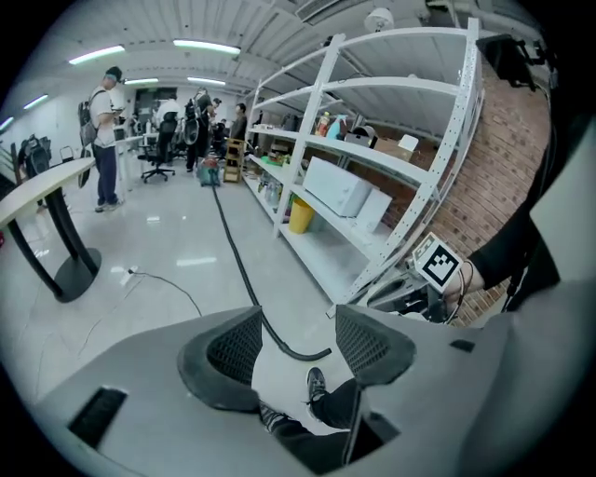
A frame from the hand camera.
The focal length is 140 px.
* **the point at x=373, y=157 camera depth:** 60.6 centimeters
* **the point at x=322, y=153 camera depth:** 173.1 centimeters
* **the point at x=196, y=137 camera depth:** 191.4 centimeters
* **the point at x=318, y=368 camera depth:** 63.2 centimeters
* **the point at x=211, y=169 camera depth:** 198.6 centimeters
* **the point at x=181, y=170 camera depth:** 244.5 centimeters
